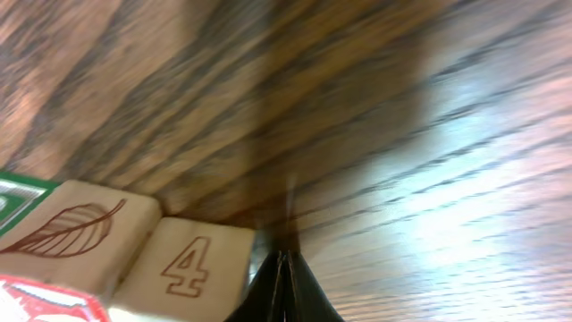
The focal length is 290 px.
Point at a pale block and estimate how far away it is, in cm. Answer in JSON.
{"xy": [183, 284], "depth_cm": 7.6}
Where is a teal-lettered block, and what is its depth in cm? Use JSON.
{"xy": [24, 190], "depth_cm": 8.7}
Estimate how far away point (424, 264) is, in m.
0.090
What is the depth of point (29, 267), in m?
0.069
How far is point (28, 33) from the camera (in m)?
0.062
